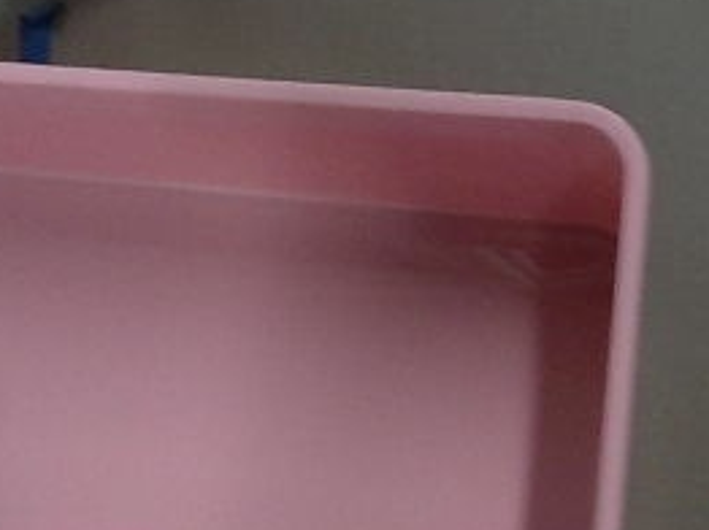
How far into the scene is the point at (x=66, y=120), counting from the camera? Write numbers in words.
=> three hundred six millimetres
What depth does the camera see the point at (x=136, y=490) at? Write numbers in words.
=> three hundred sixty-three millimetres
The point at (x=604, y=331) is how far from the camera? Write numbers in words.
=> three hundred twenty-nine millimetres
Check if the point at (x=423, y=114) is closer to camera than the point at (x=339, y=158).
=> yes
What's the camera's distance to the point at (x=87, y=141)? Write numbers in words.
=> three hundred twenty-eight millimetres
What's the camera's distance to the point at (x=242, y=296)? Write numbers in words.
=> three hundred sixty millimetres
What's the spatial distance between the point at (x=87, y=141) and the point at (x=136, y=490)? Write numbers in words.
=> one hundred millimetres
